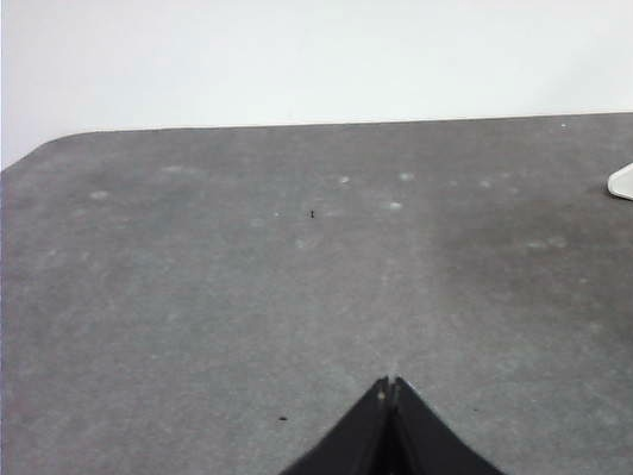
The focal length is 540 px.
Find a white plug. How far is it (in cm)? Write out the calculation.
Position in the image: (631, 182)
Edges: (630, 163), (630, 200)
Size in pixels = 200 − 163 = 37 px
True size ≈ 3.4 cm
Distance from the camera = focal length × true size ÷ size in pixels = 540 × 3.4 ÷ 37 = 49.6 cm
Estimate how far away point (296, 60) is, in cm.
67.3
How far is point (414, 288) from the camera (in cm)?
38.2
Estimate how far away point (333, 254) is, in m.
0.424
